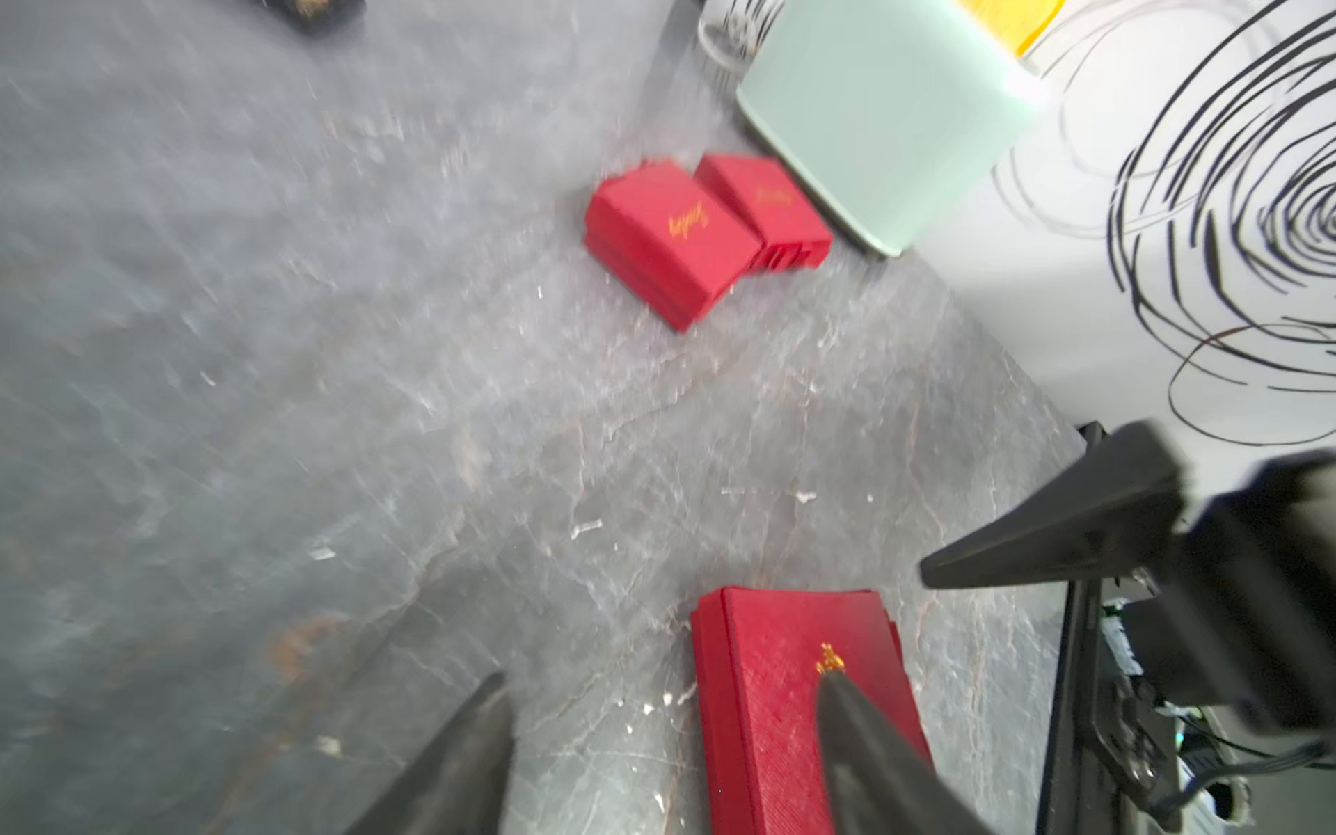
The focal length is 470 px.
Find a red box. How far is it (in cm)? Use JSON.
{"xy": [753, 186], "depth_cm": 34.4}
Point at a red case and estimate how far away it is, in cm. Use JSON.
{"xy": [758, 633], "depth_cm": 17.3}
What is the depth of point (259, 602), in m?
0.141
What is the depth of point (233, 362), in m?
0.169
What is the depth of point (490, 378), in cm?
21.3
